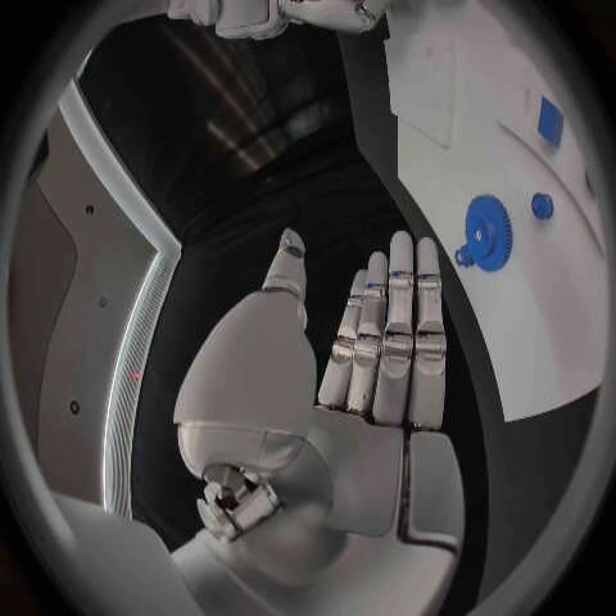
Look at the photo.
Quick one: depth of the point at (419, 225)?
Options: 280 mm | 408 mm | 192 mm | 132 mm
280 mm
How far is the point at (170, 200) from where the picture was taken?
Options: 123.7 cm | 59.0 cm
123.7 cm
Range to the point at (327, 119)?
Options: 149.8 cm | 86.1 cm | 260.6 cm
86.1 cm
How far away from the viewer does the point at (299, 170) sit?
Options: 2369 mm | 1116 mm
1116 mm
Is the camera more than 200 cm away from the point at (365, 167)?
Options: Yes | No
No
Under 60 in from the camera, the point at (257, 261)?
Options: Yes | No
Yes
